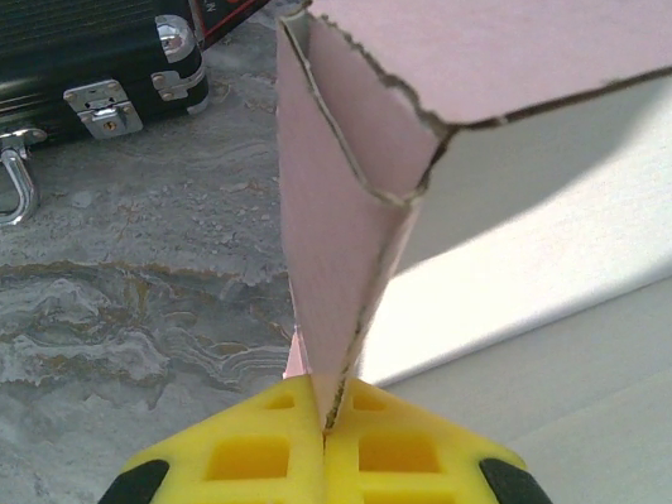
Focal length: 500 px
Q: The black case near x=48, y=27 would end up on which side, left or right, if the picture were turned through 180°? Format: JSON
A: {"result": "right"}
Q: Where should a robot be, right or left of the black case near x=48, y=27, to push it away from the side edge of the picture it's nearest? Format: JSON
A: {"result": "left"}
